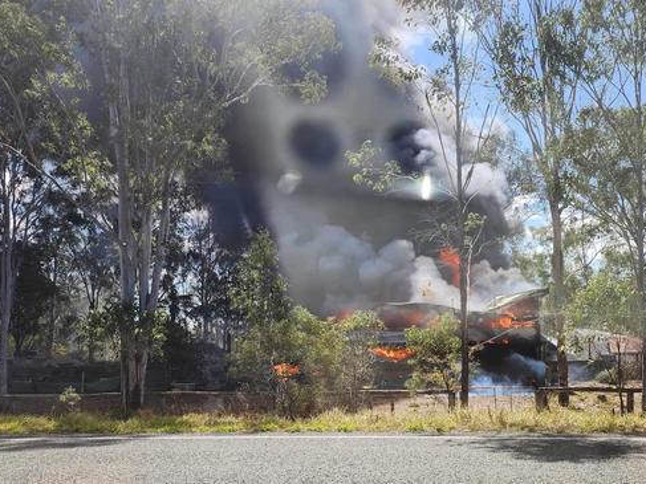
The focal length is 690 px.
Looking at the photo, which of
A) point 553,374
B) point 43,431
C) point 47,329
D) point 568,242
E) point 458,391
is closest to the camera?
point 43,431

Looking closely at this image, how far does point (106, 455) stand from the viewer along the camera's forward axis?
9343 mm

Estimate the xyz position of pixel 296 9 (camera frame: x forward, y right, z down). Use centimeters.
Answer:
(2155, -83, -726)

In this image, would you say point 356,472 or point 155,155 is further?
point 155,155

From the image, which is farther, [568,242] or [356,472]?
[568,242]

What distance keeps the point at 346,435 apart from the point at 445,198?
13.5 m

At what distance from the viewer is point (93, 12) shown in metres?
19.9

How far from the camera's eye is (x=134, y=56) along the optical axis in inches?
790

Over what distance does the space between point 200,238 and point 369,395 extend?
34007 mm

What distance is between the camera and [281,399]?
1616cm

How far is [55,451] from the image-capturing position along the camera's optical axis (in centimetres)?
988

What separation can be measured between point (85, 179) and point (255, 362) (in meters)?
8.68

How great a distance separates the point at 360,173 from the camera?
18460 millimetres

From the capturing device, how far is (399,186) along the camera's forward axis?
19353mm

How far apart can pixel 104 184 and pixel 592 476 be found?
58.4ft

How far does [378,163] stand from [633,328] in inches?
312

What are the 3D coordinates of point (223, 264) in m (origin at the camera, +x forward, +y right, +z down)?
(52.10, -7.48, 1.70)

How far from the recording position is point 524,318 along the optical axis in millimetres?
33090

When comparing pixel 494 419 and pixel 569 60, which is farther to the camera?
pixel 569 60

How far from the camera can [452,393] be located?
637 inches

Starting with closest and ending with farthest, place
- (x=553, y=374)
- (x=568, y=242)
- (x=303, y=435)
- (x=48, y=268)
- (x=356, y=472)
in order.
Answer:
(x=356, y=472) < (x=303, y=435) < (x=568, y=242) < (x=553, y=374) < (x=48, y=268)

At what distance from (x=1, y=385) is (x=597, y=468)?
32.9m

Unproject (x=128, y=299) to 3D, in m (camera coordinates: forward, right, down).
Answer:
(19.66, -5.51, 1.61)
